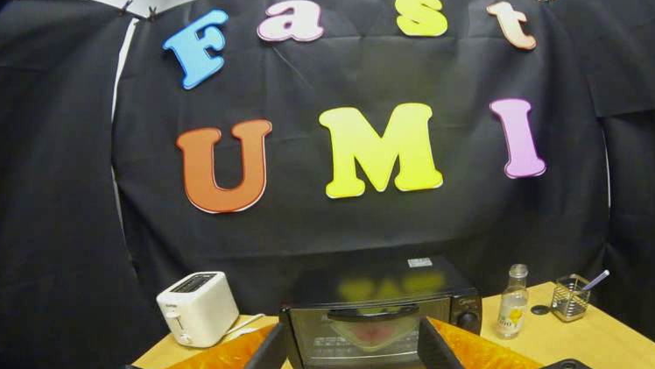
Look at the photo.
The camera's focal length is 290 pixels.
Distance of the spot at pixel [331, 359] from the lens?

That's 15.6 inches.

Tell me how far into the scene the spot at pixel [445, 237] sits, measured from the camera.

Around 28.3 inches.

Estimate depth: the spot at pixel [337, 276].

20.1 inches.

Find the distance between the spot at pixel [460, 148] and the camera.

It's roughly 28.8 inches from the lens.

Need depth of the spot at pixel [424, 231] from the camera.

Depth: 28.5 inches.

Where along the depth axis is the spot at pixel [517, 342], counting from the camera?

Depth: 14.6 inches.

